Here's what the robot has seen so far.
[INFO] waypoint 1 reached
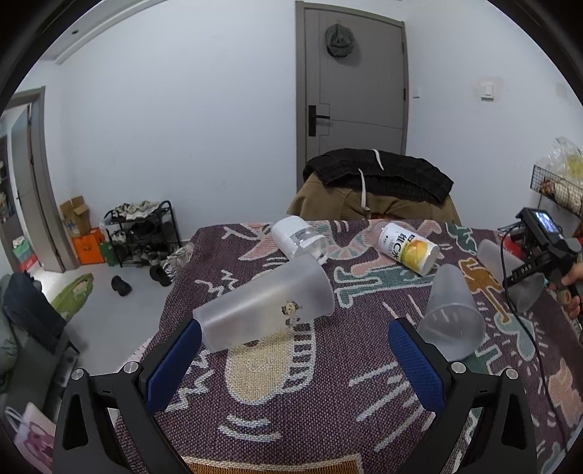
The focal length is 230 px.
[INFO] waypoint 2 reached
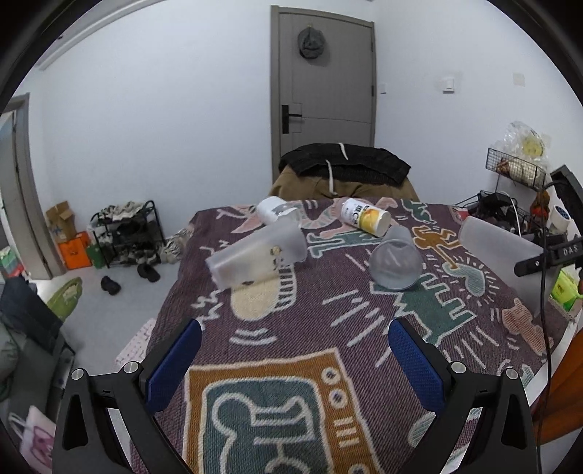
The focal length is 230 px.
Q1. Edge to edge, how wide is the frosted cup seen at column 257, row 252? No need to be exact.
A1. about 77 mm

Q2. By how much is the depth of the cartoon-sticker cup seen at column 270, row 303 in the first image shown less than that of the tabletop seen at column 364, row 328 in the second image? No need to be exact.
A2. 44 mm

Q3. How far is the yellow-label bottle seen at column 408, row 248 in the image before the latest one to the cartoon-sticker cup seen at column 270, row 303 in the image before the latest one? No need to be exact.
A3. about 259 mm

